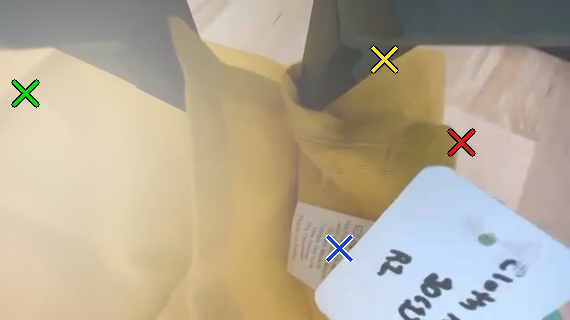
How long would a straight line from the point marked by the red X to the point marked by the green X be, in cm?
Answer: 22.1 centimetres
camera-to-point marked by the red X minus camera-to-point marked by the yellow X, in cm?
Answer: 7.7 centimetres
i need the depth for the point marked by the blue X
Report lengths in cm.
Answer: 9.8 centimetres
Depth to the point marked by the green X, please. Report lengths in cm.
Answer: 14.8 centimetres
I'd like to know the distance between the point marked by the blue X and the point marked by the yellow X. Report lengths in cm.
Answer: 6.4 centimetres
